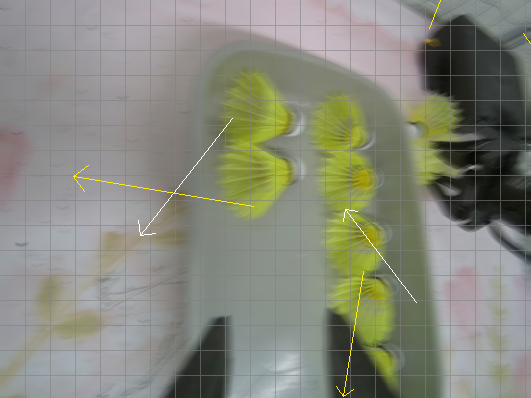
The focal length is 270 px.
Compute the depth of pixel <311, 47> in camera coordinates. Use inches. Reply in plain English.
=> The camera sees pixel <311, 47> at a depth of 13.2 in.
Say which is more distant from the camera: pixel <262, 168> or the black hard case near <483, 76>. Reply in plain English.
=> In this photo, of pixel <262, 168> and the black hard case near <483, 76>, the more distant one is the black hard case near <483, 76>.
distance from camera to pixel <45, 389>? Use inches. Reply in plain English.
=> The distance between the lens and pixel <45, 389> is 7.4 in.
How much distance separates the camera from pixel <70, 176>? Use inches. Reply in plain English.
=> The photo places pixel <70, 176> at a depth of 8.0 in.
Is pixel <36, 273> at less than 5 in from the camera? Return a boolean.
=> false
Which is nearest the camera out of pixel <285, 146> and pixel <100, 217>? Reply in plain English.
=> Checking pixel <285, 146> against pixel <100, 217>, the one with less depth is pixel <100, 217>.
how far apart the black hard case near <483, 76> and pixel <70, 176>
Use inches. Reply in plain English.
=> Taking depth into account, the black hard case near <483, 76> and pixel <70, 176> are 23.2 in apart.
